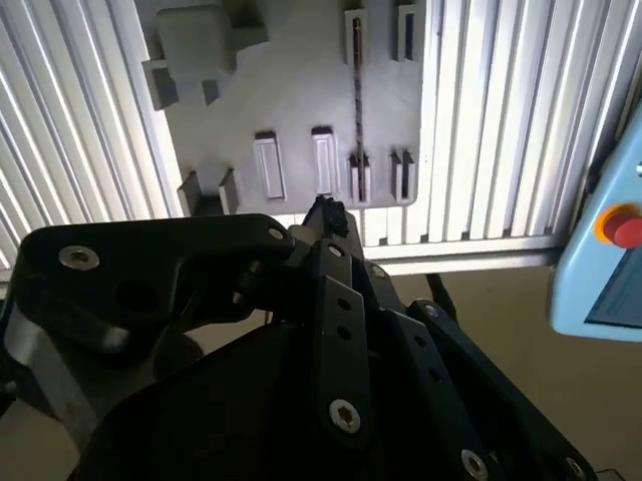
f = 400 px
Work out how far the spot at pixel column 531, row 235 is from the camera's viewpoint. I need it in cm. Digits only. 38.3
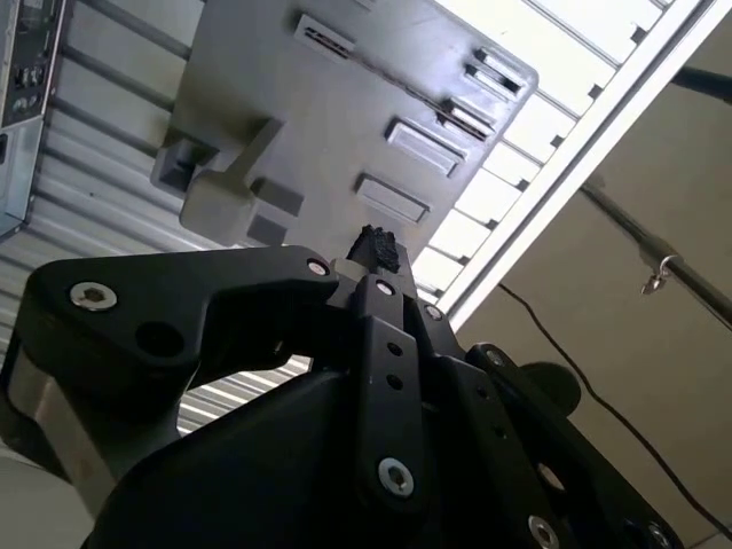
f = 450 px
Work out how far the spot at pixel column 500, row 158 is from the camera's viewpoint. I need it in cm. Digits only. 34.5
